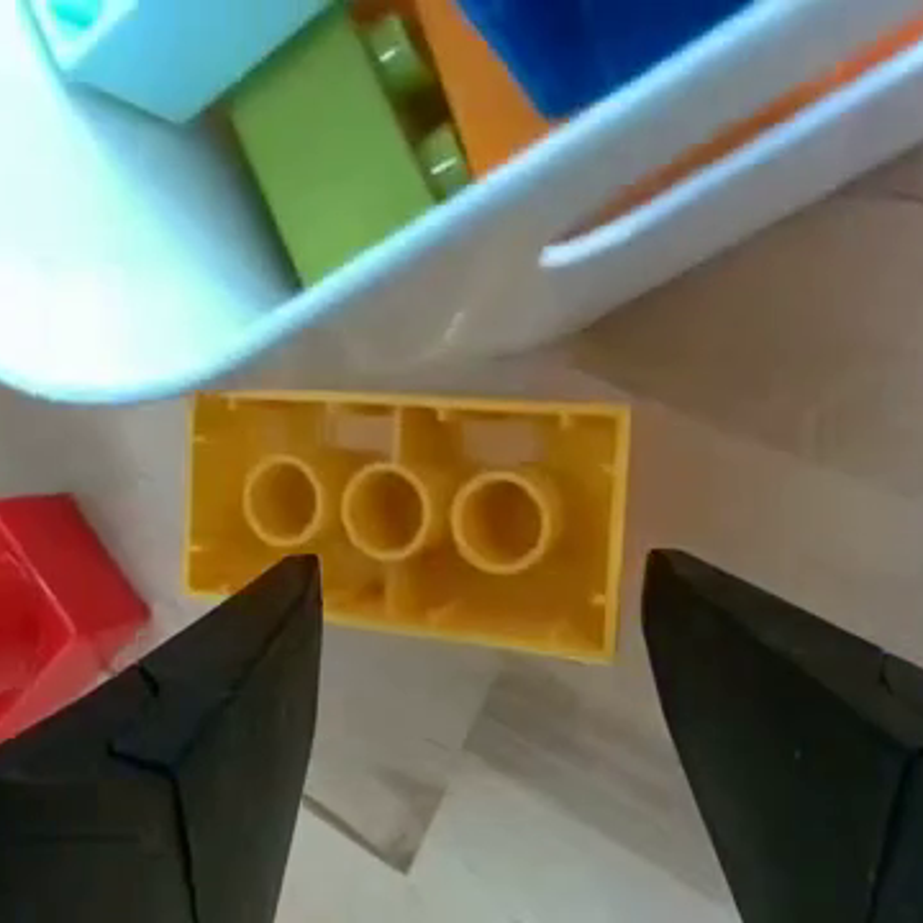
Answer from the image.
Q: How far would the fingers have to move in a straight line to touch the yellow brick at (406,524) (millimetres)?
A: The fingertips are 17mm from the yellow brick at (406,524).
